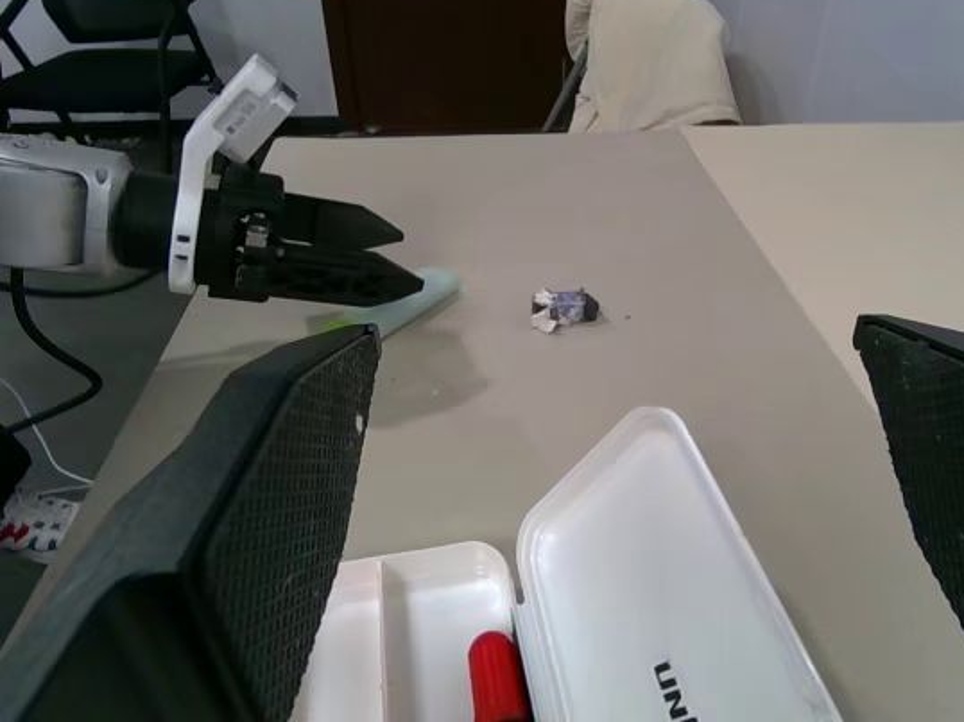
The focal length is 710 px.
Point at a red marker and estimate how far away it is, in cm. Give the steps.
Location: (495, 667)
Edge pixels: (472, 681), (522, 675)
Size in the image = sqrt((522 - 472)**2 + (681 - 675)**2) = 50 px
True size ~ 1.7 cm
Depth = focal length * true size / size in the image = 710 * 1.7 / 50 = 24.1 cm
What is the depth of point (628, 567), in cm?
24.0
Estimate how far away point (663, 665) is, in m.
0.213
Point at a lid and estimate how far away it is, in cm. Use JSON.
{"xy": [654, 618], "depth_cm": 22.2}
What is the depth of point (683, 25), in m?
1.153
